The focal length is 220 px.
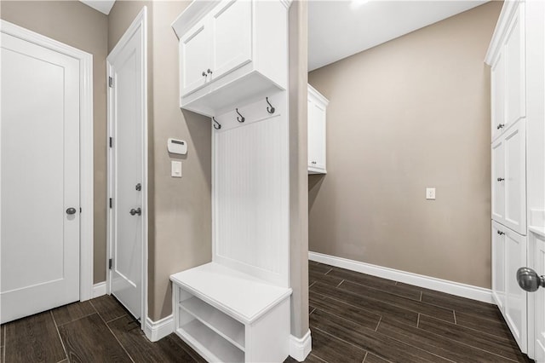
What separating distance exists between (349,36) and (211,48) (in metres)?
1.87

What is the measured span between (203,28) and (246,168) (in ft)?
3.33

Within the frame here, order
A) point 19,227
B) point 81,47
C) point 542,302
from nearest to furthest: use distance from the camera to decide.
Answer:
point 542,302 < point 19,227 < point 81,47

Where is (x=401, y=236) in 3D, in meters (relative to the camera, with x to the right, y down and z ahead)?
(1.47, 0.63, 2.55)

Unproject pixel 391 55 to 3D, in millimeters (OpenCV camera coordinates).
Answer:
(1403, -1484, 2635)

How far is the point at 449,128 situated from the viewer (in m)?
2.29

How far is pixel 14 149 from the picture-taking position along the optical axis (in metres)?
1.79

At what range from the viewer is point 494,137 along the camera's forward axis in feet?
6.38

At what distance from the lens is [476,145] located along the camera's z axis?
2152 millimetres

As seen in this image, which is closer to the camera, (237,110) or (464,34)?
(237,110)

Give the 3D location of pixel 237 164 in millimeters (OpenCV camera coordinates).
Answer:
(-282, -133, 1782)

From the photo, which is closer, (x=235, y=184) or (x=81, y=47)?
(x=235, y=184)

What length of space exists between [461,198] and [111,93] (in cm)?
364

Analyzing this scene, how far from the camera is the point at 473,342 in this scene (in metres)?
1.57

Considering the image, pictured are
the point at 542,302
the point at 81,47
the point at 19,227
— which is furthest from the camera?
the point at 81,47

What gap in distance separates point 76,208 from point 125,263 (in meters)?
0.73

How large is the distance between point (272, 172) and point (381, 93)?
2.01m

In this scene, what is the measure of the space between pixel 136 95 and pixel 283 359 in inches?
87.7

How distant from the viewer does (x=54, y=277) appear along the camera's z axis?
6.46 ft

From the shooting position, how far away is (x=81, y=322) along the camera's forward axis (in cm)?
177

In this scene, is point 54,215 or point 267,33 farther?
point 54,215

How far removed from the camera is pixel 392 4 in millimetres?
2160

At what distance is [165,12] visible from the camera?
169cm
